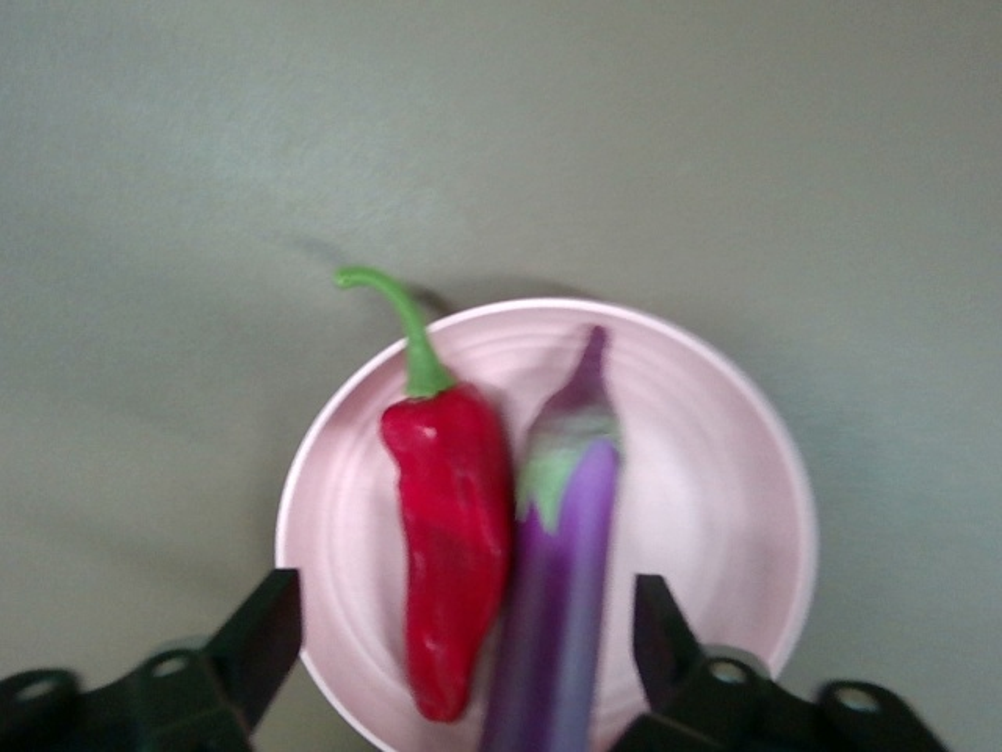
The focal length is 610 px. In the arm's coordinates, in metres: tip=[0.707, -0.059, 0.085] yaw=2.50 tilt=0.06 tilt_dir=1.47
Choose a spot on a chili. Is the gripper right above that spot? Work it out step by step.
Chili: pixel (451, 533)
Where the gripper would land: (472, 545)
Offset right in the picture ~ -0.007 m
Offset up in the picture ~ 0.005 m
Picture right, in the arm's axes = (cos(yaw), sin(yaw)) = (cos(2.50), sin(2.50)) = (-0.801, 0.598)
Picture up, in the arm's axes = (-sin(yaw), cos(yaw)) = (-0.598, -0.801)
Move = offset right * picture right + offset up * picture up = -0.007 * (-0.801, 0.598) + 0.005 * (-0.598, -0.801) = (0.003, -0.008) m
Goal = tip + move = (0.707, -0.059) + (0.003, -0.008) = (0.710, -0.067) m
Length of the move = sqrt(0.003**2 + (-0.008)**2) = 0.009 m
Lined up (within 0.02 m)? 0.009 < 0.02, so yes
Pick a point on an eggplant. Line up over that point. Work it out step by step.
Eggplant: pixel (561, 580)
Where the gripper would land: (472, 545)
Offset right in the picture ~ 0.029 m
Offset up in the picture ~ -0.009 m
Picture right, in the arm's axes = (cos(yaw), sin(yaw)) = (cos(2.50), sin(2.50)) = (-0.801, 0.598)
Picture up, in the arm's axes = (-sin(yaw), cos(yaw)) = (-0.598, -0.801)
Move = offset right * picture right + offset up * picture up = 0.029 * (-0.801, 0.598) + (-0.009) * (-0.598, -0.801) = (-0.018, 0.025) m
Goal = tip + move = (0.707, -0.059) + (-0.018, 0.025) = (0.689, -0.034) m
Length of the move = sqrt((-0.018)**2 + 0.025**2) = 0.031 m
Lined up before the move (within 0.02 m)? 0.031 >= 0.02, so no
